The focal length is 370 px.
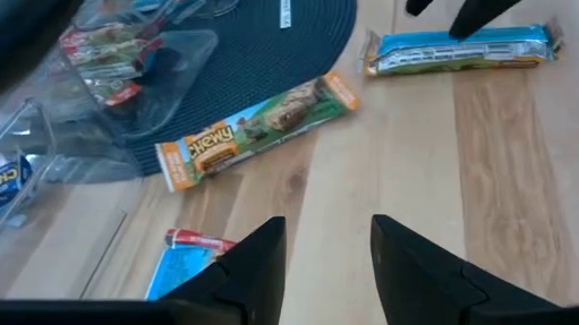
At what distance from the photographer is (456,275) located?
0.07m

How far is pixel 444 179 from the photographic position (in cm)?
20.6

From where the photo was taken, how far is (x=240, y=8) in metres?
0.39

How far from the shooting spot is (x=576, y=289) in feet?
0.51

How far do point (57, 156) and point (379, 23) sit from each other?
28.9 centimetres

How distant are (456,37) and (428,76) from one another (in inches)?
1.32

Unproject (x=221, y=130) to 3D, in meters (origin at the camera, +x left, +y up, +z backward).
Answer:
(0.046, 0.021, -0.249)

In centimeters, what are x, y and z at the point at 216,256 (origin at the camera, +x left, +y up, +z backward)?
(3.8, -5.0, -19.3)

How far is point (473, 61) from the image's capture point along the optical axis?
24.9 centimetres

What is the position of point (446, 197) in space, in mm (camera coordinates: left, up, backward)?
(-87, -19, -199)

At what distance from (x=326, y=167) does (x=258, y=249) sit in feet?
0.51

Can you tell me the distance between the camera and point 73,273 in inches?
8.78

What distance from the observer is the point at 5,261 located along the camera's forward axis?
0.24 meters

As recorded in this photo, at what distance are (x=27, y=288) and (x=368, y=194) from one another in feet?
0.70

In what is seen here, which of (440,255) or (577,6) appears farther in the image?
(577,6)

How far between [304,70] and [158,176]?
13.9 centimetres

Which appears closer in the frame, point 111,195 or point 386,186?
point 386,186

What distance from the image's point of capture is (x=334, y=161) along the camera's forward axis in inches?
9.16

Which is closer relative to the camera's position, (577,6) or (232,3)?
(577,6)

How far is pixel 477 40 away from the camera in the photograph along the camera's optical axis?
249 millimetres

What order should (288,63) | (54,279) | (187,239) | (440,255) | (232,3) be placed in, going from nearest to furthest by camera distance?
(440,255) → (187,239) → (54,279) → (288,63) → (232,3)

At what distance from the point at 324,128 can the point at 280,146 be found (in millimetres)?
33

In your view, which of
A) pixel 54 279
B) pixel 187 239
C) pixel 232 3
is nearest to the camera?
pixel 187 239
